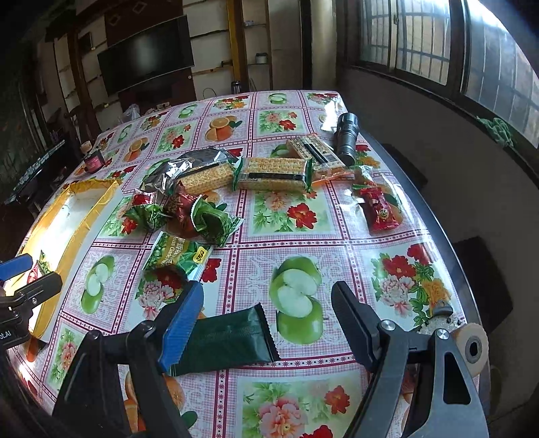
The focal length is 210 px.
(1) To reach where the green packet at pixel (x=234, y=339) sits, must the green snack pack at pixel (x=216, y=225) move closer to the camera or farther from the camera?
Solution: closer
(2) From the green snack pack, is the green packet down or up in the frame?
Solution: down
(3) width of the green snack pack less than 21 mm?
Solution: no
